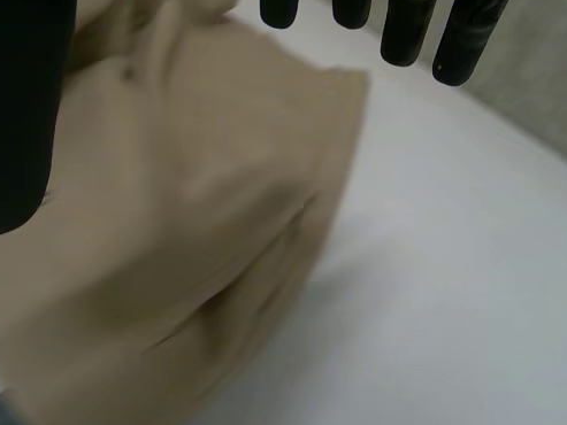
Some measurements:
Operator: Which is closest to the camera between point [529, 254] and point [488, 116]?
Robot: point [529, 254]
Operator: Camera distance of point [514, 164]? (Unit: centimetres)
Robot: 54.6cm
Operator: point [298, 36] further than 100cm from cam
Answer yes or no.
Robot: no
Operator: How distant is point [473, 341] from point [476, 149]? (Unit: centimetres)
Robot: 30.4cm
Operator: Which has the larger distance to the camera, point [473, 341] or point [337, 361]?
Robot: point [473, 341]
Operator: Estimate how far point [514, 164] lies from point [337, 361] in the physical scene. (Unit: centimetres)
Robot: 40.2cm
